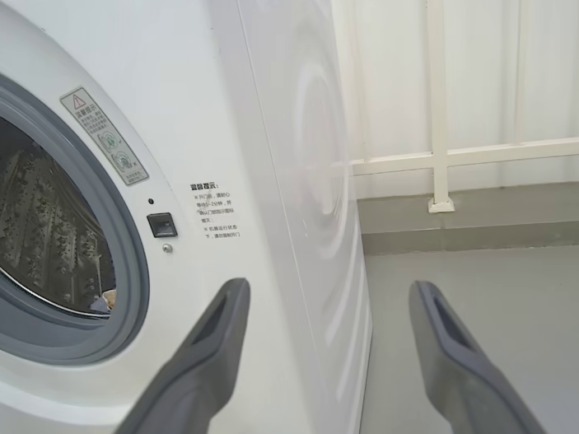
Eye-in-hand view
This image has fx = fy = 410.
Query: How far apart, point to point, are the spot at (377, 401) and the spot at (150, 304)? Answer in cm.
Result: roughly 45.2 cm
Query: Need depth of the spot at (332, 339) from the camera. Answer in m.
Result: Close to 0.479 m.
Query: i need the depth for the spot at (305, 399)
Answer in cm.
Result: Its depth is about 36.9 cm.
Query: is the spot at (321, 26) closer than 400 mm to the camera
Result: No.
